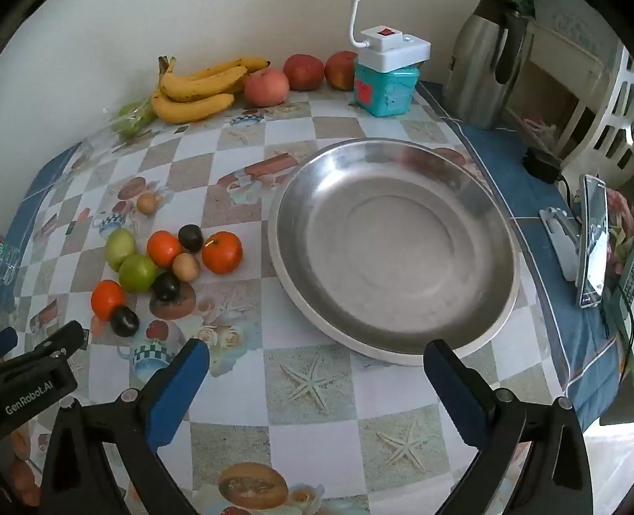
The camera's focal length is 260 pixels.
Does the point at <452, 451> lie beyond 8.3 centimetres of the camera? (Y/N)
Y.
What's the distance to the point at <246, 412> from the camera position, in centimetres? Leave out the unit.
15.9
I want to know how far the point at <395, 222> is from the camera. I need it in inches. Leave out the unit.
9.4
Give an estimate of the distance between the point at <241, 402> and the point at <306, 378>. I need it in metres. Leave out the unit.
0.054
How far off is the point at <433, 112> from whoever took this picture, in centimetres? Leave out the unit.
35.2
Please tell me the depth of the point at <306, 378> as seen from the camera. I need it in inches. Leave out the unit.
6.8
